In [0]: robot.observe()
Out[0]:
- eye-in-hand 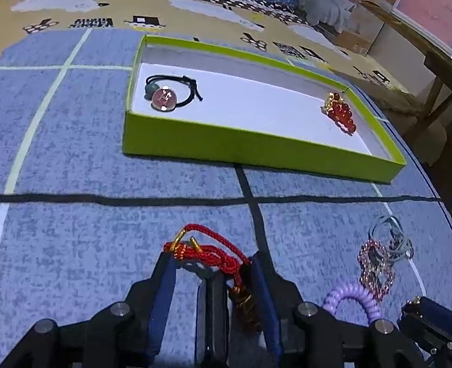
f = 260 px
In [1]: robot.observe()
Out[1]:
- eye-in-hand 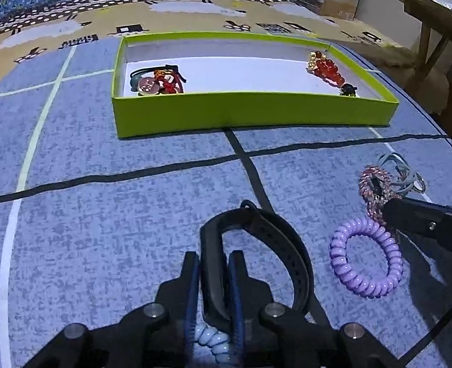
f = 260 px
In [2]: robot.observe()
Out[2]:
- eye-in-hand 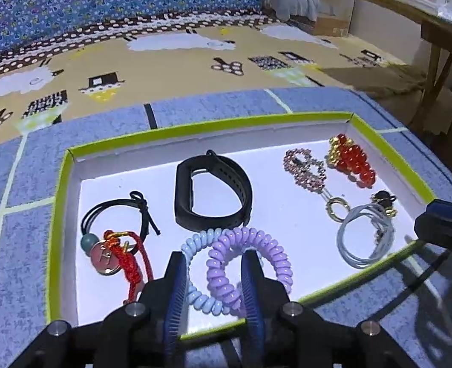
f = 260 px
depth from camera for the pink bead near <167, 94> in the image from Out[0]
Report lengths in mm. Looks like 203mm.
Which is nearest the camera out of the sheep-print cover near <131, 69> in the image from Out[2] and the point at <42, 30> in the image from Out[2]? That's the sheep-print cover near <131, 69> in the image from Out[2].
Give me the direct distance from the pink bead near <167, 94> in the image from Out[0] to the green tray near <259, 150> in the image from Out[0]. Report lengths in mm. Roughly 89mm.
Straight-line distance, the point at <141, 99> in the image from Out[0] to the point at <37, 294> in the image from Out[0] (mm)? Around 170mm, point to point.
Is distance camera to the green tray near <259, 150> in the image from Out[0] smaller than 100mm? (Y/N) N
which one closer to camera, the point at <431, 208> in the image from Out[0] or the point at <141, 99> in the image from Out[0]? the point at <141, 99> in the image from Out[0]
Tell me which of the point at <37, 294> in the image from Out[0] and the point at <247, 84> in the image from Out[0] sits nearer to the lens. The closer one is the point at <37, 294> in the image from Out[0].
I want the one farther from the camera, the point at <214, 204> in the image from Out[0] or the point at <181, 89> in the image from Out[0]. The point at <181, 89> in the image from Out[0] is further away.
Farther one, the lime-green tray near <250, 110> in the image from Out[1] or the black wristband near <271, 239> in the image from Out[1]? It's the lime-green tray.
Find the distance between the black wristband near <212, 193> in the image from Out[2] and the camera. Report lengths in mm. It's roughly 198mm from the lens.
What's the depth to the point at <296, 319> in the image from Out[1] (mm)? The depth is 73mm.
